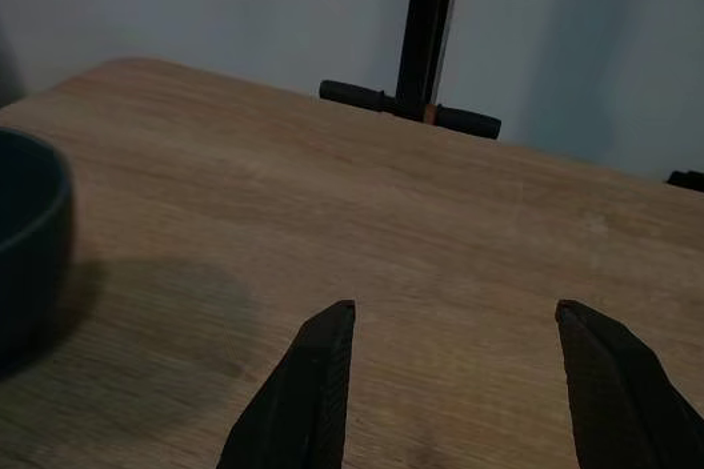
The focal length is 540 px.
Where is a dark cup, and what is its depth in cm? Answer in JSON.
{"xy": [7, 253], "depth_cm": 15.4}
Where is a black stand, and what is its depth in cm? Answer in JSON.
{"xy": [427, 28], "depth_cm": 70.9}
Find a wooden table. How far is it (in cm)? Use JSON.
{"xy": [502, 239], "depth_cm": 30.1}
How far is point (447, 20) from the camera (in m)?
0.720
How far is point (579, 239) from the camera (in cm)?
31.2
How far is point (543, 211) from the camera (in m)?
0.332
